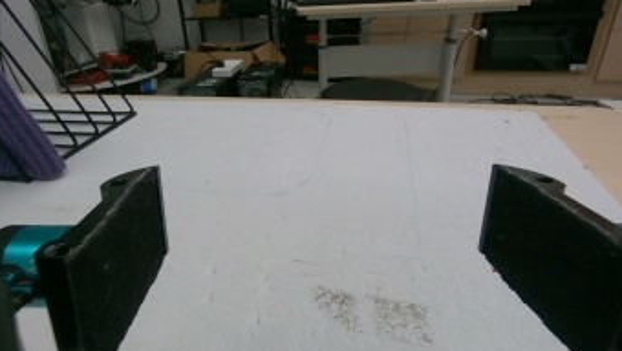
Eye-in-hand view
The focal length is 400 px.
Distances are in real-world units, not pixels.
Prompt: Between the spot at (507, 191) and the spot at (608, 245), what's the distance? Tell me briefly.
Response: Roughly 3.0 cm.

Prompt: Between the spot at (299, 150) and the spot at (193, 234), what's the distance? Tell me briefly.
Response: Roughly 13.3 cm.

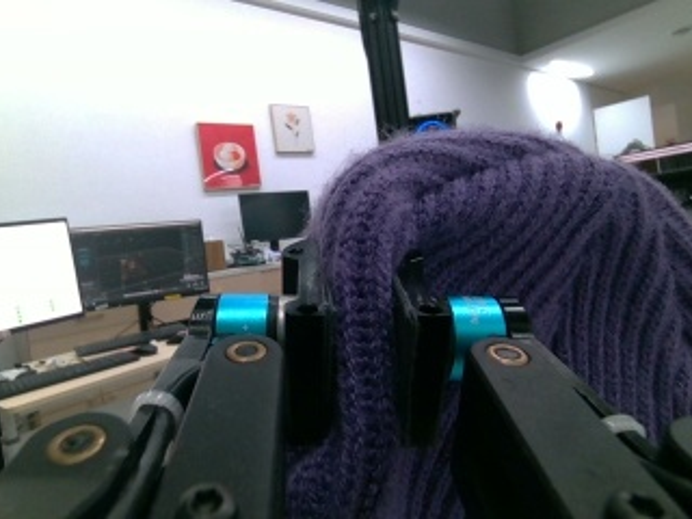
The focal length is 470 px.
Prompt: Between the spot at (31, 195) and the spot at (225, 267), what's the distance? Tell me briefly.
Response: Roughly 122.5 cm.

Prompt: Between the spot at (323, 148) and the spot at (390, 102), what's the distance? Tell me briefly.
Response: Roughly 267.2 cm.

